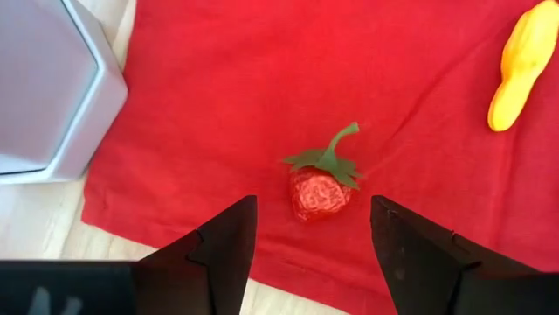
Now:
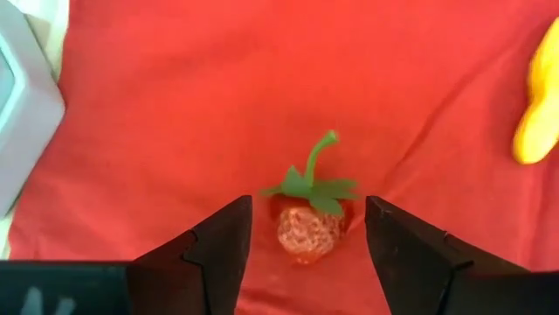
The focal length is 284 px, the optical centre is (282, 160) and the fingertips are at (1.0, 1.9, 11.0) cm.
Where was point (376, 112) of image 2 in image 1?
[376, 94]
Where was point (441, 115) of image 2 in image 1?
[429, 96]
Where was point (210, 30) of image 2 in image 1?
[244, 30]
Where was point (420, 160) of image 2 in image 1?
[412, 131]
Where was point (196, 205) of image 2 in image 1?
[232, 167]
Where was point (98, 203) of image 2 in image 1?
[152, 166]
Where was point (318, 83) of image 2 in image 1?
[331, 72]
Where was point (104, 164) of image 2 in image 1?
[157, 135]
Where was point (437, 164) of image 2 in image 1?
[425, 133]
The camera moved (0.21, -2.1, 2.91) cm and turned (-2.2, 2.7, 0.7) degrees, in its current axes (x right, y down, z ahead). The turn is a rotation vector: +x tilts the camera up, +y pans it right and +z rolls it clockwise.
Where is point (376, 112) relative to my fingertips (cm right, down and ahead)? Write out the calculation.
Same point in image 1: (376, 94)
Lens distortion: small
Corrected for the turn = (376, 94) rotated by (2.2, -2.7, -0.7) degrees = (361, 82)
Parallax in y = 82 − 112 = -30 px
Pixels from centre = 82 − 160 = -78 px
Depth = (focal length × move down − pixels from centre × move ahead) ÷ parallax = (284 × (-2.1) − (-78) × 2.91) ÷ (-30) = (-596.4 − (-226.98)) ÷ (-30) = -369.42 ÷ (-30) = 12.3 cm
Right of the camera = (x − centre x) × depth ÷ focal length = (376 − 282) × 12.3 ÷ 284 = 4.1 cm
Down from the camera = (y − centre y) × depth ÷ focal length = (112 − 160) × 12.3 ÷ 284 = -2.1 cm
Offset = (right, down, depth) − fingertips = (4.1, -2.1, 12.3) − (1.0, 1.9, 11.0) = (3.1, -4.0, 1.3) cm
Is that point where the fingertips would close? no
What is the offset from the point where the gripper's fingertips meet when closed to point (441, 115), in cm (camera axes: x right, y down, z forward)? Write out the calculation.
Same point in image 1: (429, 96)
Lens distortion: small
Corrected for the turn = (429, 96) rotated by (2.2, -2.7, -0.7) degrees = (413, 84)
Parallax in y = 84 − 115 = -31 px
Pixels from centre = 84 − 160 = -76 px
Depth = (focal length × move down − pixels from centre × move ahead) ÷ parallax = (284 × (-2.1) − (-76) × 2.91) ÷ (-31) = (-596.4 − (-221.16)) ÷ (-31) = -375.24 ÷ (-31) = 12.1 cm
Right of the camera = (x − centre x) × depth ÷ focal length = (441 − 282) × 12.1 ÷ 284 = 6.8 cm
Down from the camera = (y − centre y) × depth ÷ focal length = (115 − 160) × 12.1 ÷ 284 = -1.9 cm
Offset = (right, down, depth) − fingertips = (6.8, -1.9, 12.1) − (1.0, 1.9, 11.0) = (5.8, -3.8, 1.1) cm
Is that point where the fingertips would close? no
